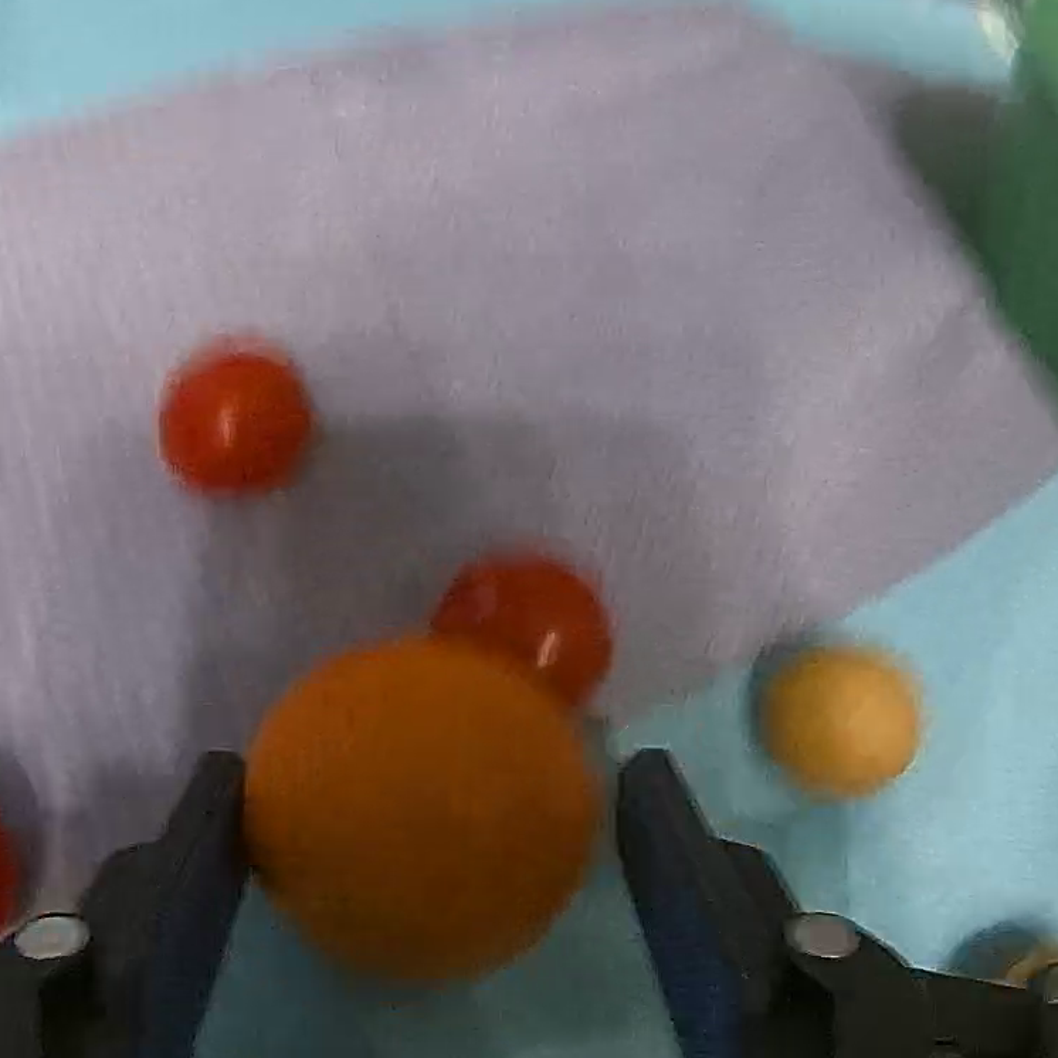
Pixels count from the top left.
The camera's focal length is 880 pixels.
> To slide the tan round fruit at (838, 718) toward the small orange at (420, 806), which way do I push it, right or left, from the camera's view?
left
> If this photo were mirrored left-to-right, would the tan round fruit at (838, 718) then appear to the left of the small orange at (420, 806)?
yes
